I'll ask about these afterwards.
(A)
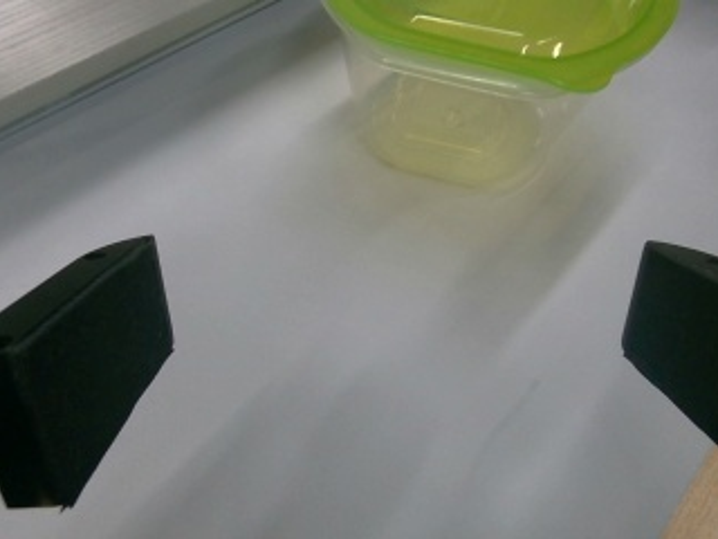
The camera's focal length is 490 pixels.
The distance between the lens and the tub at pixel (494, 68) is 0.119 m.
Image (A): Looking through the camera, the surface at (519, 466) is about 0.125 m away.
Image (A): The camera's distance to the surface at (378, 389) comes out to 0.135 m.
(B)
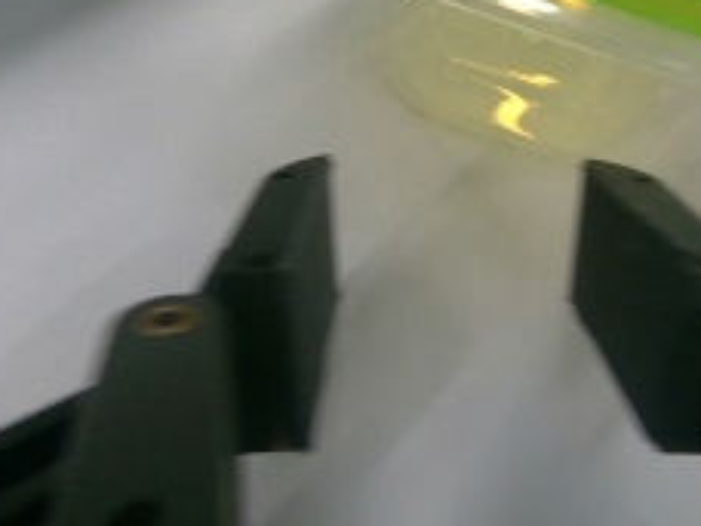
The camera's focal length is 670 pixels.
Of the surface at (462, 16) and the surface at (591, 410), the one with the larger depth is the surface at (462, 16).
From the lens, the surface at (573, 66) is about 0.149 m away.
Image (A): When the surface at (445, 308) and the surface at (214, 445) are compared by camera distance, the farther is the surface at (445, 308).
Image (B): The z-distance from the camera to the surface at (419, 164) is 0.138 m.
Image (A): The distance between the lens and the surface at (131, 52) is 0.192 m.
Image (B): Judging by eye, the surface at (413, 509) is 0.113 m from the camera.
